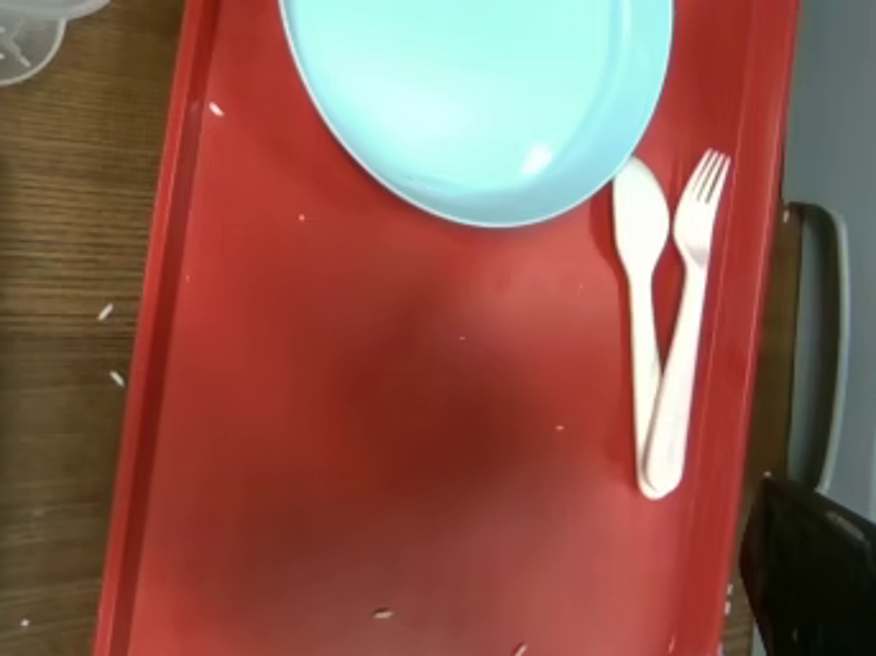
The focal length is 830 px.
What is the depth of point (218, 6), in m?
0.29
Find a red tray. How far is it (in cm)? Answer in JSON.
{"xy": [379, 455], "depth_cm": 32.1}
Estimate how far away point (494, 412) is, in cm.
34.5
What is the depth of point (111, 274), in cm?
27.5
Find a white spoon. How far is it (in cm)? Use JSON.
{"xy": [639, 197], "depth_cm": 36.9}
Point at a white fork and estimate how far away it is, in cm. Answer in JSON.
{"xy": [701, 197], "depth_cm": 38.8}
